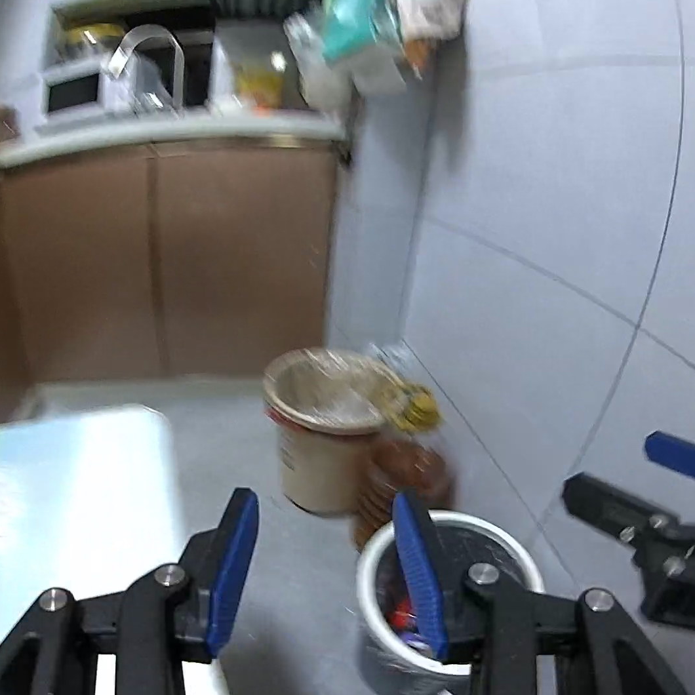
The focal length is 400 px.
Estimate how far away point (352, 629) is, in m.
0.627
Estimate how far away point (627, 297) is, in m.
0.328
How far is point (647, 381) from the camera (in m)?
0.309
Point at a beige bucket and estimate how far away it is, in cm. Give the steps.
Pixel: (319, 393)
Edge pixels: (290, 499), (341, 351)
Apparent size = sqrt((341 - 290)^2 + (499 - 351)^2) = 157 px
Real size: about 34.2 cm
Depth = focal length * real size / apparent size = 400 * 34.2 / 157 = 87.1 cm
